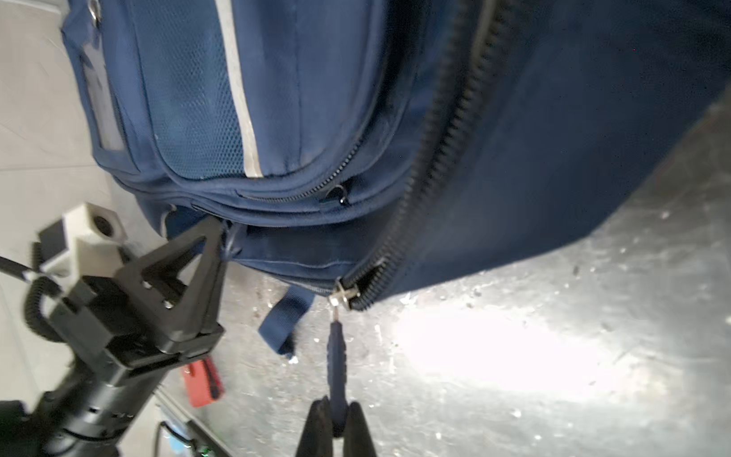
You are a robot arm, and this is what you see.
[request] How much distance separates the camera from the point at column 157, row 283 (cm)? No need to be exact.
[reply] 20 cm.
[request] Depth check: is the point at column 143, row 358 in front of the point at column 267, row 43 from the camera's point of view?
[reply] No.
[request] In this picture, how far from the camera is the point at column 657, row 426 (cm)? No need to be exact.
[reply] 12 cm.
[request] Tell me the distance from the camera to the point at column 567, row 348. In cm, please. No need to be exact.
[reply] 14 cm.
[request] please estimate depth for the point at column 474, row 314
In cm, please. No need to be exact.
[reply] 16 cm.
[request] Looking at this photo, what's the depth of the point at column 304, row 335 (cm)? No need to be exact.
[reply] 24 cm.
